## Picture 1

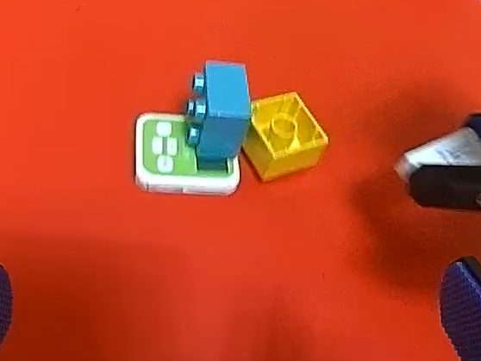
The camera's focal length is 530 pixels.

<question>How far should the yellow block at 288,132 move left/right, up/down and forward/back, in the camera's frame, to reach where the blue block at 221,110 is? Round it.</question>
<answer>0.03 meters left, 0.01 meters up and 0.03 meters back</answer>
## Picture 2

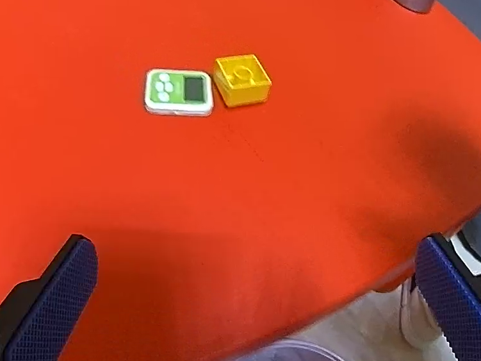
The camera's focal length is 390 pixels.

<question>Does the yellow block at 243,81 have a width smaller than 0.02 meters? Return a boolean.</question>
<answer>False</answer>
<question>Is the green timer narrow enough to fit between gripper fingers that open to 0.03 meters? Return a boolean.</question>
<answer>False</answer>
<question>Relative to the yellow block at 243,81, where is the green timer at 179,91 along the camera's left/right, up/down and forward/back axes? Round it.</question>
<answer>0.05 meters left, 0.01 meters down and 0.00 meters back</answer>
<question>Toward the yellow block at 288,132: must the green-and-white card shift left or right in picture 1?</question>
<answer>Right</answer>
